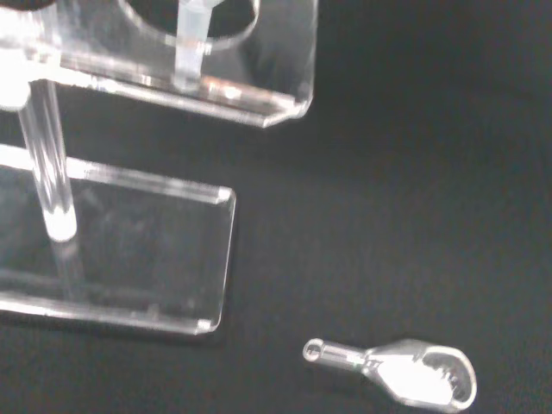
how far away is the point at [204, 44] from the point at [351, 294]
Use millimetres. 224 millimeters
Need the closer of the point at [44, 315] and the point at [461, 132] to the camera. The point at [44, 315]
Next, the distance between the point at [44, 315] and the point at [228, 166]. Use millimetres. 153 millimeters
